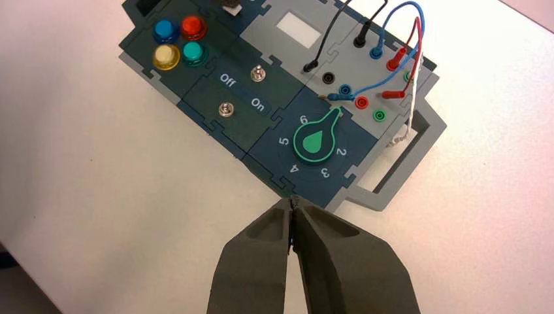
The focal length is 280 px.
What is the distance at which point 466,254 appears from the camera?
1.130 ft

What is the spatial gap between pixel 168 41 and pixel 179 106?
83mm

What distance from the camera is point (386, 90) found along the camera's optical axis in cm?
30.0

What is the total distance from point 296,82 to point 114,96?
11.03 inches

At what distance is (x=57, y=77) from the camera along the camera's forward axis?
0.424 metres

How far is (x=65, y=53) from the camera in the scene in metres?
0.431

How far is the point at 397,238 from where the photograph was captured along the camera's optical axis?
0.353 m

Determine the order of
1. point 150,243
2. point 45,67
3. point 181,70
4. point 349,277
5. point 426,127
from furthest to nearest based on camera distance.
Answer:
1. point 45,67
2. point 150,243
3. point 181,70
4. point 426,127
5. point 349,277

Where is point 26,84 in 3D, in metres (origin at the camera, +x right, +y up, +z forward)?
(-0.381, 0.114, 0.426)

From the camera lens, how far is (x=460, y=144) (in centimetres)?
36.9

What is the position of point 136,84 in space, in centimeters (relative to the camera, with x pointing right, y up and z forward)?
(-20.2, 11.1, 41.1)

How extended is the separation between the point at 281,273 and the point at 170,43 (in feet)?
1.082

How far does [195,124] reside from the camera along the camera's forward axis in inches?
15.47

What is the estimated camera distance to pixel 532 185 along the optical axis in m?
0.355

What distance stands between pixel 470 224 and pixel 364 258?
361 mm

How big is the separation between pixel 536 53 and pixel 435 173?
8.86 inches

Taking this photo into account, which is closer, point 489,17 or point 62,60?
point 489,17

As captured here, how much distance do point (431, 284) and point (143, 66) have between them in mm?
439

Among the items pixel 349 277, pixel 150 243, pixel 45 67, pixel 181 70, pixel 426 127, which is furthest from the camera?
pixel 45 67

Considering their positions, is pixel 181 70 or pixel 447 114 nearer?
pixel 181 70

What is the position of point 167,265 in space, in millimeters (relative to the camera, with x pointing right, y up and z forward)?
(-139, -142, 365)

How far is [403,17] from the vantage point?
0.403 metres

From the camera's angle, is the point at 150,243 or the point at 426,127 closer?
the point at 426,127
